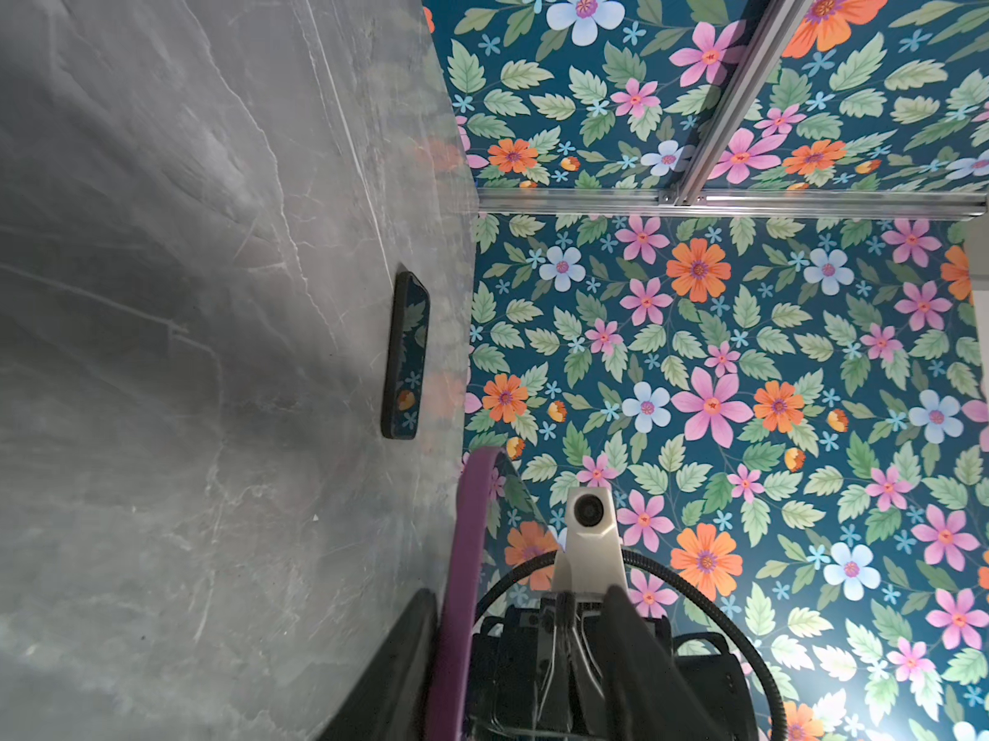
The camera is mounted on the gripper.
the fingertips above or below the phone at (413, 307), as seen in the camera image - below
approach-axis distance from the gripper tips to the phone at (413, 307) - 33.0 centimetres
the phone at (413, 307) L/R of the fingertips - left
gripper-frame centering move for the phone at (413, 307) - left by 10.2 centimetres, then down by 3.8 centimetres
